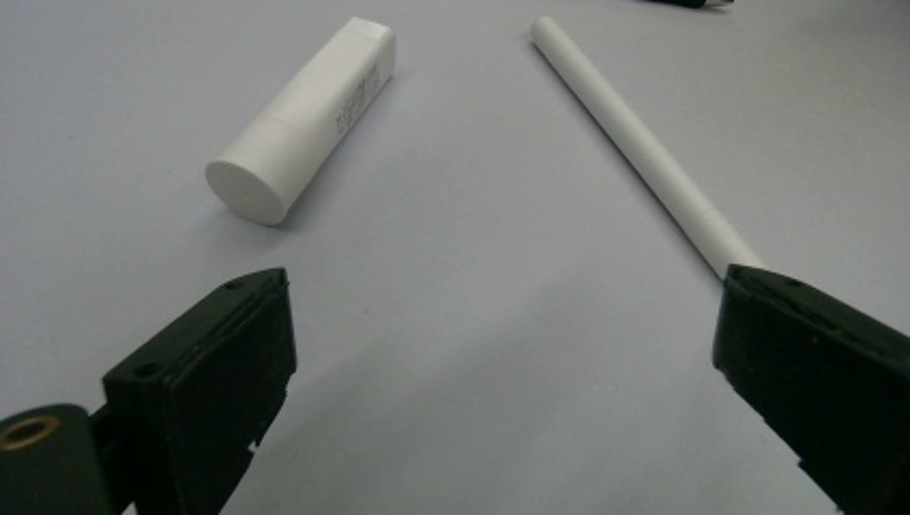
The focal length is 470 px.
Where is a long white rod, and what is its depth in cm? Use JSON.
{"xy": [715, 239], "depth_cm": 15.0}
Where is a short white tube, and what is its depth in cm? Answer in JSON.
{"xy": [260, 174], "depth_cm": 12.9}
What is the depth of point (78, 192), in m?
0.145
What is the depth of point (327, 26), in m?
0.207
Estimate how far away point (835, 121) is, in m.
0.210
